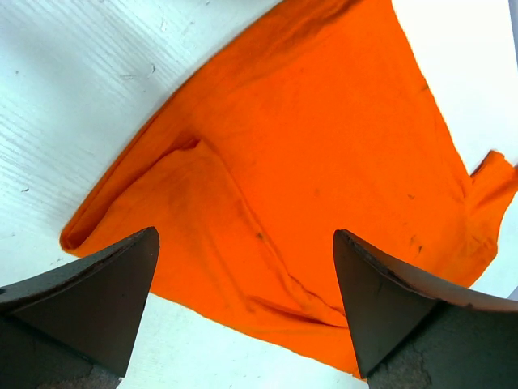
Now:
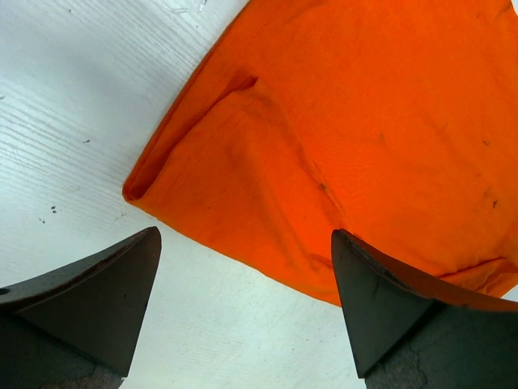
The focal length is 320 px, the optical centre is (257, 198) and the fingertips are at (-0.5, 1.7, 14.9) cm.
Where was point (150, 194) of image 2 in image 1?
[89, 242]
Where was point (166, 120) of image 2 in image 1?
[109, 173]
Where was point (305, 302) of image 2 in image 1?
[242, 341]
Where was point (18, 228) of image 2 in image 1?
out of view
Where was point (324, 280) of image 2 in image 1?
[261, 321]
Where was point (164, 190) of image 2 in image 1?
[103, 238]
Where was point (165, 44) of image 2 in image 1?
[112, 105]
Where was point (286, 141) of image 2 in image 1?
[226, 194]
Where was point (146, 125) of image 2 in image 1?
[89, 177]
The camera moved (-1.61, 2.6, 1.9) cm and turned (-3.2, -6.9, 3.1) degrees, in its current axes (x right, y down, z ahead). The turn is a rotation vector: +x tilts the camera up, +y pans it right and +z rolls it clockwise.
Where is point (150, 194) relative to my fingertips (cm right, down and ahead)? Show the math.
Match in image 1: (89, 242)
Lens distortion: small
Corrected for the turn = (89, 242) rotated by (3.2, 6.9, -3.1) degrees = (138, 230)
Parallax in y = 230 − 194 = 36 px
Pixels from centre = 230 − 198 = 32 px
Depth = (focal length × move down − pixels from centre × move ahead) / parallax = (320 × 2.6 − 32 × 1.9) / 36 = (832 − 60.8) / 36 = 771.2 / 36 = 21.4 cm
Right of the camera = (x − centre x) × depth / focal length = (150 − 257) × 21.4 / 320 = -7.2 cm
Down from the camera = (y − centre y) × depth / focal length = (194 − 198) × 21.4 / 320 = -0.3 cm
From the fingertips = (right, down, depth) − fingertips = (-7.2, -0.3, 21.4) − (-0.5, 1.7, 14.9) = (-6.7, -2.0, 6.5) cm
Between the fingers? no
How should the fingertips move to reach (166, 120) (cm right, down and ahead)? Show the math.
Match in image 1: (109, 173)
Lens distortion: small
Corrected for the turn = (109, 173) rotated by (3.2, 6.9, -3.1) degrees = (151, 163)
Parallax in y = 163 − 120 = 43 px
Pixels from centre = 163 − 198 = -35 px
Depth = (focal length × move down − pixels from centre × move ahead) / parallax = (320 × 2.6 − (-35) × 1.9) / 43 = (832 − (-66.5)) / 43 = 898.5 / 43 = 20.9 cm
Right of the camera = (x − centre x) × depth / focal length = (166 − 257) × 20.9 / 320 = -5.9 cm
Down from the camera = (y − centre y) × depth / focal length = (120 − 198) × 20.9 / 320 = -5.1 cm
From the fingertips = (right, down, depth) − fingertips = (-5.9, -5.1, 20.9) − (-0.5, 1.7, 14.9) = (-5.4, -6.8, 6.0) cm
Between the fingers? no
